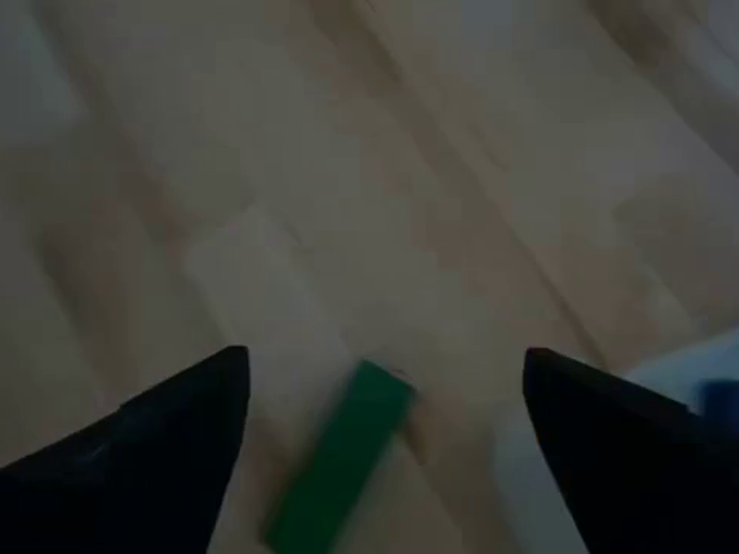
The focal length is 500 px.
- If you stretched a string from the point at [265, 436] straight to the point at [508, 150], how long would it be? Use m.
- About 0.168 meters apart.
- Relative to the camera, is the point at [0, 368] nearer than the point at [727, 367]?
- Yes.
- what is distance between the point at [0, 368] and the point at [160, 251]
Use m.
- Looks like 0.077 meters.
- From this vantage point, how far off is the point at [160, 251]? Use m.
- 0.207 meters, roughly.
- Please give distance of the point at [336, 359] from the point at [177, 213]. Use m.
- ~0.093 meters
